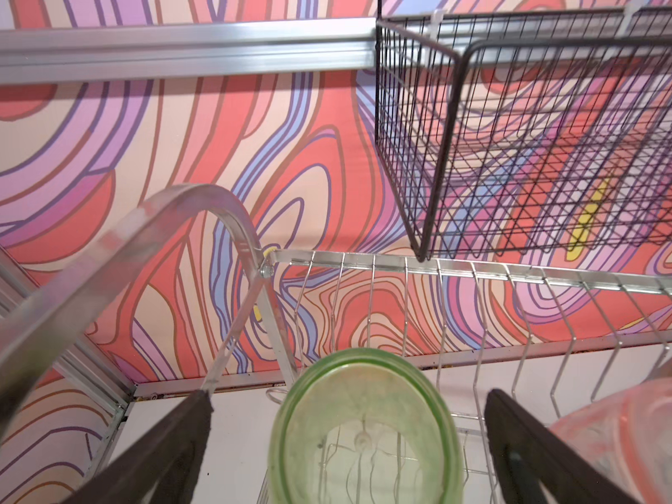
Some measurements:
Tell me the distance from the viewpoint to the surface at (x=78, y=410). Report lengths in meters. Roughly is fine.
Its depth is about 0.45 m.
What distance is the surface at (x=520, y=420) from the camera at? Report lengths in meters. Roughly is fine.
The camera is 0.08 m from the surface at (x=520, y=420).
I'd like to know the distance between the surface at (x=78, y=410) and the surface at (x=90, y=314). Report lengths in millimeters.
Roughly 526 mm.
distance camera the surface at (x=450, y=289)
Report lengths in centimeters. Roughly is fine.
I'd estimate 44 cm.
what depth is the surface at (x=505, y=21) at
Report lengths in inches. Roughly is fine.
Estimated at 8 in.
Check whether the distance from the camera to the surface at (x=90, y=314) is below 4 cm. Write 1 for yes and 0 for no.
0
